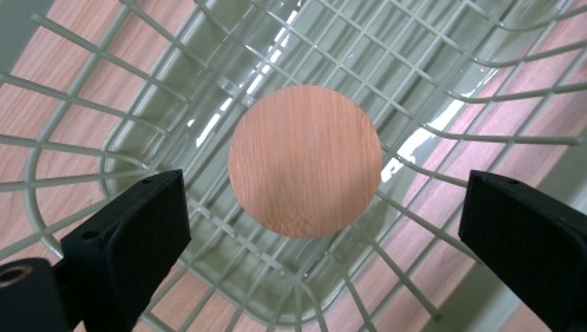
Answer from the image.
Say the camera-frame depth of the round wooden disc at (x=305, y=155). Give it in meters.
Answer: It's 0.133 m away.
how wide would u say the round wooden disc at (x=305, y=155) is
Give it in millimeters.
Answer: Looks like 67 mm.
